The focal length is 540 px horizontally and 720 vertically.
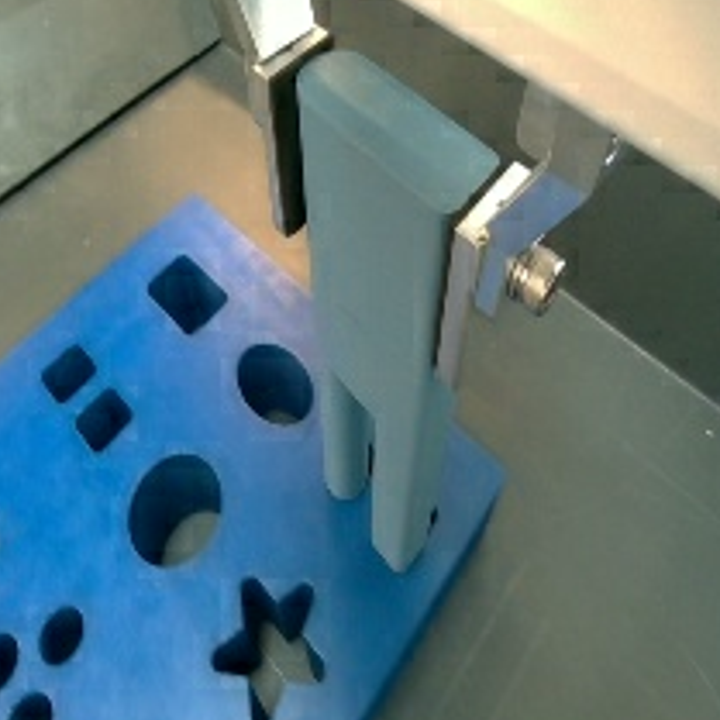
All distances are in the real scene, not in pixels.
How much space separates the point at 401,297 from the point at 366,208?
0.018 m

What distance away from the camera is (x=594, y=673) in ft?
0.847

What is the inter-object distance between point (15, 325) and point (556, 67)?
0.383 m

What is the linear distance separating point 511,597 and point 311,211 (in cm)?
19.9

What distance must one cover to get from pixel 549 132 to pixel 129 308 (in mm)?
259

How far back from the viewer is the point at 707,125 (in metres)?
0.065

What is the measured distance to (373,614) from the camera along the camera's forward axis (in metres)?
0.222

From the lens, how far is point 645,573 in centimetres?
28.1

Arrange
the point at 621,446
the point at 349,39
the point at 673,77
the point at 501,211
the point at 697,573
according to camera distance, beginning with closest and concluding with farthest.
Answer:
the point at 673,77 < the point at 501,211 < the point at 697,573 < the point at 621,446 < the point at 349,39

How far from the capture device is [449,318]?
0.413 feet

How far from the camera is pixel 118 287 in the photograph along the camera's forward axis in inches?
11.97

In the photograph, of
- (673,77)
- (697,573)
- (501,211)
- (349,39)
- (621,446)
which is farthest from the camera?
(349,39)

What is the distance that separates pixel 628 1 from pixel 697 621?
0.279m

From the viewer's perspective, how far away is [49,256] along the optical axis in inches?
15.17

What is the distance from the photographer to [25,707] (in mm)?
208

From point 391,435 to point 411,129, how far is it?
7.5 cm

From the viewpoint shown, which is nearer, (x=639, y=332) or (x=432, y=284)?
(x=432, y=284)

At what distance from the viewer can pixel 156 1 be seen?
0.478 meters

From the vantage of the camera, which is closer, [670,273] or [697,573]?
[697,573]

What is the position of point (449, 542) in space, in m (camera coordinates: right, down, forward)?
(0.040, 0.061, 0.237)

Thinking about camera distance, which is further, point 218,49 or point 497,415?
point 218,49

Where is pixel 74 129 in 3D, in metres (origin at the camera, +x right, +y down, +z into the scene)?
(-0.235, -0.143, 0.439)

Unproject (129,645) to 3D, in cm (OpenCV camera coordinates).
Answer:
(-9.5, 8.8, 21.5)
